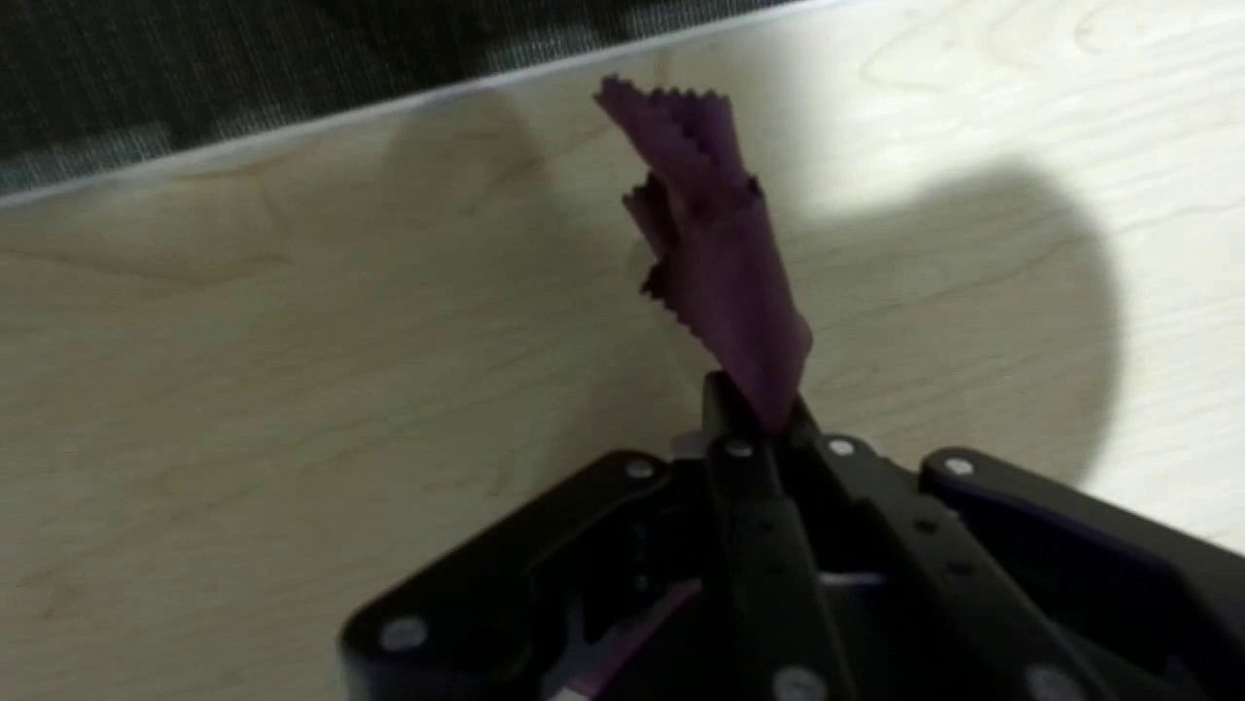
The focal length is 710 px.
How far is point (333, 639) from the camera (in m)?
0.205
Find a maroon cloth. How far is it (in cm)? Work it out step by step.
Pixel: (729, 273)
Opposite edges: (650, 91), (769, 433)
Span in the image = √((769 - 650)² + (433 - 91)²) = 362 px
True span ≈ 7.2 cm
Depth = focal length · true span / span in the image = 710 · 7.2 / 362 = 14.1 cm
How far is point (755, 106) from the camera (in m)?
0.175
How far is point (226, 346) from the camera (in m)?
0.174
